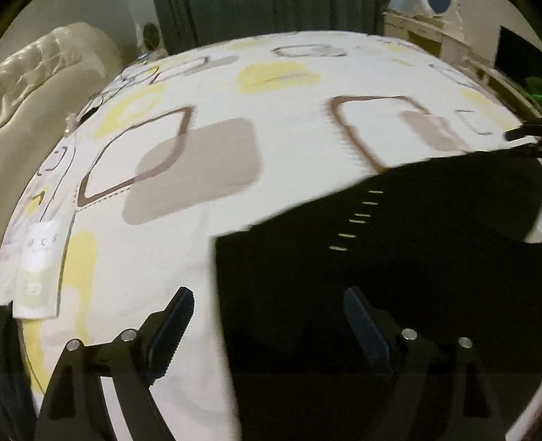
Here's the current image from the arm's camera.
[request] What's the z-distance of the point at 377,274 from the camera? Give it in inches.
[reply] Roughly 6.5 in
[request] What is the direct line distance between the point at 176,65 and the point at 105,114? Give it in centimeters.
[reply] Roughly 43.3 cm
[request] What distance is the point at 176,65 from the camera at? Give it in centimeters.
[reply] Roughly 75.8 cm
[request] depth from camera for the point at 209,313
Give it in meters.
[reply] Roughly 0.181 m
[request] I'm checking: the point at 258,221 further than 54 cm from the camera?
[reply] No
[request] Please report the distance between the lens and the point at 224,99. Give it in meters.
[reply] Roughly 0.412 m
